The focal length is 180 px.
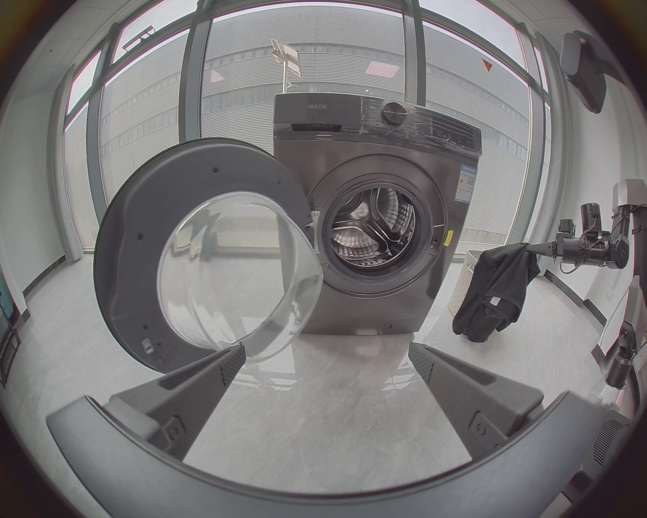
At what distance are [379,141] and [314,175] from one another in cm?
18.6

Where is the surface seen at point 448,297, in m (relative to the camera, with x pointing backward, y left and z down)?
(-0.951, -0.792, 0.247)

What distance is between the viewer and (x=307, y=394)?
0.502 m

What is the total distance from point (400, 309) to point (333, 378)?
36.2cm

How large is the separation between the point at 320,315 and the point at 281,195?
47.9 cm

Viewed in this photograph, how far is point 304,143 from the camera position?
1.247 feet

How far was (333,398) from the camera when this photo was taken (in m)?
0.492

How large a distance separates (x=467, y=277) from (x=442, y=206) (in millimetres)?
509

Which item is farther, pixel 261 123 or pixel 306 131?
pixel 261 123

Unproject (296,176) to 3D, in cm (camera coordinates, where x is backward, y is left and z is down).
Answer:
(-42.3, 6.9, -21.1)

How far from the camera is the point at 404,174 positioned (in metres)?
0.416

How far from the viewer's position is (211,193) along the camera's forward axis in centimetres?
20.8

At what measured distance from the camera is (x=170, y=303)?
0.191 m

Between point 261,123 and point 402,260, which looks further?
point 261,123

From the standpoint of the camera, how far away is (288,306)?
384mm

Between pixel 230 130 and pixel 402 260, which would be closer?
pixel 402 260

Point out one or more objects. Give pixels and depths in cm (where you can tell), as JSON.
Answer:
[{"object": "washing machine", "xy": [378, 134], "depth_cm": 36.0}, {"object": "dark grey cloth", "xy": [494, 290]}]

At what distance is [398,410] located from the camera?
439 mm
